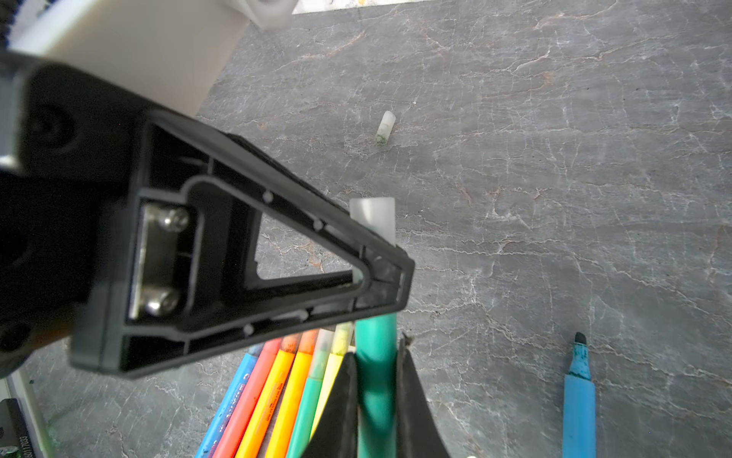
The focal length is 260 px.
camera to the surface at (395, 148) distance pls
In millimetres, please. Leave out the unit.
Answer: 298
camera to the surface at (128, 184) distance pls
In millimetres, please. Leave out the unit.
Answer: 63
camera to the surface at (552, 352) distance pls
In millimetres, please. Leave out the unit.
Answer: 176
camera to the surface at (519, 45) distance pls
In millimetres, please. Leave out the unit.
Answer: 302
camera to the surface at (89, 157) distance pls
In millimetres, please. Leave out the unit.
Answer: 55
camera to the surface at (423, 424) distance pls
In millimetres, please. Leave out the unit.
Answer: 64
